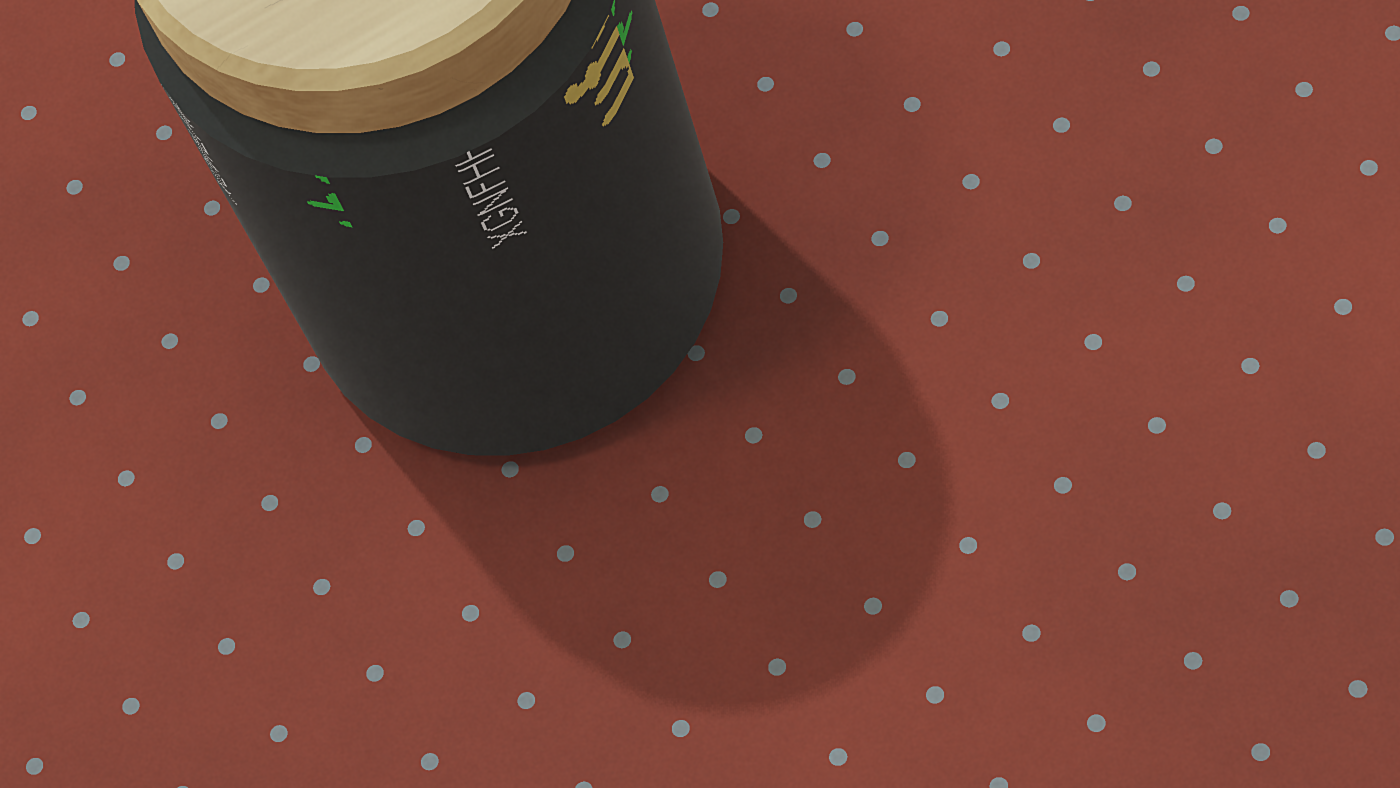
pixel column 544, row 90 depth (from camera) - 47 cm
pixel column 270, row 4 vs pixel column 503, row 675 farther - pixel column 503, row 675
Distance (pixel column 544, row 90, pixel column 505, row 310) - 5 cm
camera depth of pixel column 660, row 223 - 52 cm
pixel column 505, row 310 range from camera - 50 cm
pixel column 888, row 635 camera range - 53 cm
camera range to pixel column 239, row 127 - 47 cm
